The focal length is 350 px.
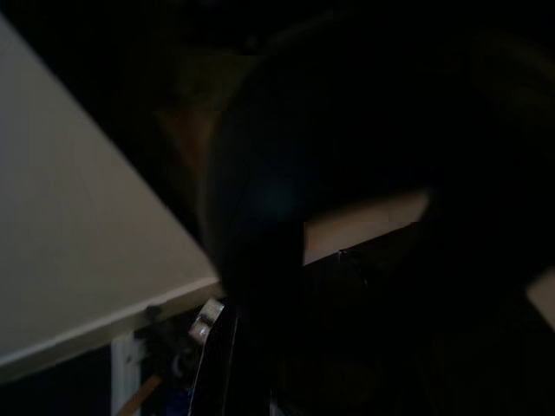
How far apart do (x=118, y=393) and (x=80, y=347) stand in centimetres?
16.7

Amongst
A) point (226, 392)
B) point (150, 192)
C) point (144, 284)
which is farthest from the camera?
point (144, 284)

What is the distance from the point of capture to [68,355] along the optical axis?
93.7cm

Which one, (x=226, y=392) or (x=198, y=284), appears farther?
(x=198, y=284)

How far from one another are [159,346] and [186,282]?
196mm

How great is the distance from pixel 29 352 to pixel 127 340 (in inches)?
8.78

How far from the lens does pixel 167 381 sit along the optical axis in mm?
853

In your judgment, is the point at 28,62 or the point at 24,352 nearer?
the point at 28,62

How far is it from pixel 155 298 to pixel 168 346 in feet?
0.44

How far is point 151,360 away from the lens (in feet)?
2.94

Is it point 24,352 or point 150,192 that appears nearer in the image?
point 150,192

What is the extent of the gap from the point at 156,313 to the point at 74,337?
0.21 meters

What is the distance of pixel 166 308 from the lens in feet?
3.02

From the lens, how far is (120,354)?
0.94 metres

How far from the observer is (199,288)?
35.51 inches

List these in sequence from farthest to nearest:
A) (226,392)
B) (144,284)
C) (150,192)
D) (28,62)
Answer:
(144,284), (150,192), (28,62), (226,392)

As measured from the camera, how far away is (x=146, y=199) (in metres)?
0.66

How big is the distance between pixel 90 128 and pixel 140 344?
2.118 feet

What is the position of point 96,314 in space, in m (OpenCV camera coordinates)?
(-0.443, 0.266, 0.852)

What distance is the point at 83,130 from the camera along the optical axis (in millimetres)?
513

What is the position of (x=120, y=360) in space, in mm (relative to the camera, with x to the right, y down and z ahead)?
(-419, 413, 925)

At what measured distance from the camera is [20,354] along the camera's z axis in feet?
2.83

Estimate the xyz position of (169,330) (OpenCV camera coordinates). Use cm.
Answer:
(-28.5, 32.9, 91.8)
